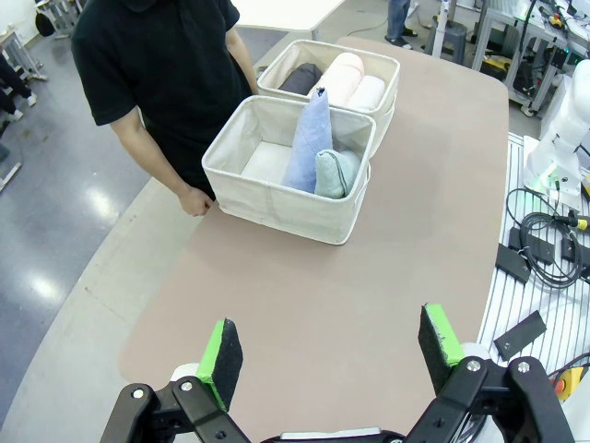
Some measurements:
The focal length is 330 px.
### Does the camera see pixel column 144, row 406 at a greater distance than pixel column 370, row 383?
nope

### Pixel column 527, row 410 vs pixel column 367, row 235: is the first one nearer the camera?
yep

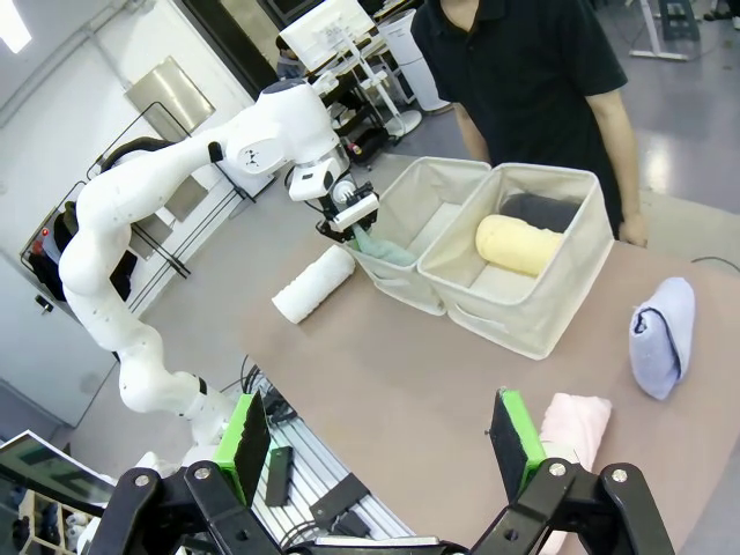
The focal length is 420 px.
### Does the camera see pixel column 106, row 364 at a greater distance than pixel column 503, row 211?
yep

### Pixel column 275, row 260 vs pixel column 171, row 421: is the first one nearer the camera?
nope

